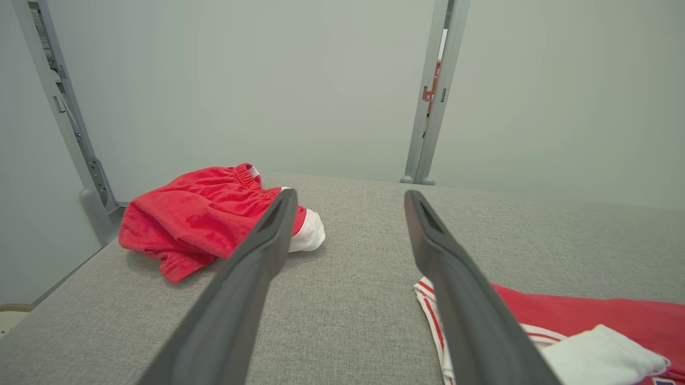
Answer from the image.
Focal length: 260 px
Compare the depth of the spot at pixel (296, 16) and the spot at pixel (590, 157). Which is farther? The spot at pixel (590, 157)
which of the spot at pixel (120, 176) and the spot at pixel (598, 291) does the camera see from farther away The spot at pixel (120, 176)
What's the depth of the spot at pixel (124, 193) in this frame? 81.1cm
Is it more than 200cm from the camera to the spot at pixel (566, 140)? Nope
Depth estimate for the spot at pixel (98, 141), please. 75.5cm
